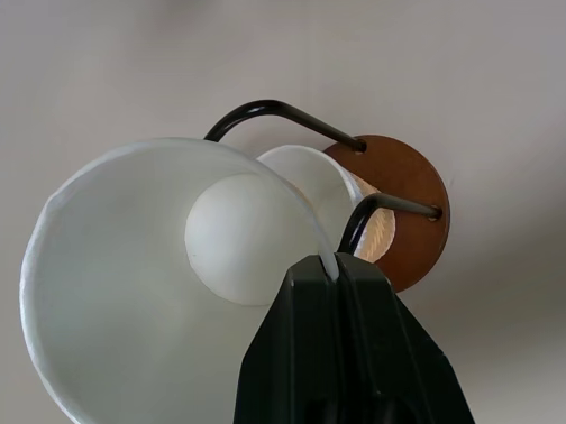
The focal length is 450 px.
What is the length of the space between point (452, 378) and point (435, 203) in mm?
203

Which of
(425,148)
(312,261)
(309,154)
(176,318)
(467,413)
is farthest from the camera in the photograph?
(425,148)

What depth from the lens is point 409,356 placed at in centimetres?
6.3

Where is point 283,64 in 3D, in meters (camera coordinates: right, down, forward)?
(0.000, -0.105, 0.320)

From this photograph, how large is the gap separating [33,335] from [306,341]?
6.1 cm

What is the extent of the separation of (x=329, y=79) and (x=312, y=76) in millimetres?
13

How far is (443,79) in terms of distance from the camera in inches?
10.40

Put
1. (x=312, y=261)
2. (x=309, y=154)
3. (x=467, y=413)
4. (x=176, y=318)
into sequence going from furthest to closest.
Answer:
(x=309, y=154)
(x=176, y=318)
(x=312, y=261)
(x=467, y=413)

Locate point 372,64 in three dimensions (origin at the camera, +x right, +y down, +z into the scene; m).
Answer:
(0.057, -0.094, 0.287)

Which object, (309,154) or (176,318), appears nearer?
(176,318)

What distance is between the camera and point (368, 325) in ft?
0.22

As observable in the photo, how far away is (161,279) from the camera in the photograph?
0.14 metres

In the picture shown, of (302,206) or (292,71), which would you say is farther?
(292,71)

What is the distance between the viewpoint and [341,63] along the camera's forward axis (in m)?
0.30

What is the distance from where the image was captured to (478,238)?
25.2cm

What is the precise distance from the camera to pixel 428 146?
0.27 meters

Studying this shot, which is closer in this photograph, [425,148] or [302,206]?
[302,206]

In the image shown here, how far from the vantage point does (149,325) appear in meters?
0.13

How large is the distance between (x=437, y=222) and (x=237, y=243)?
0.14 metres

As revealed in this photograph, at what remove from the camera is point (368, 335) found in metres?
0.07

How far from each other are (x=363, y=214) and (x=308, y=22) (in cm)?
21.3

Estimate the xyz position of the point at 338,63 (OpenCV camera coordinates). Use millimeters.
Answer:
(37, -99, 298)

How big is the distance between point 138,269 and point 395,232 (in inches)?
6.78
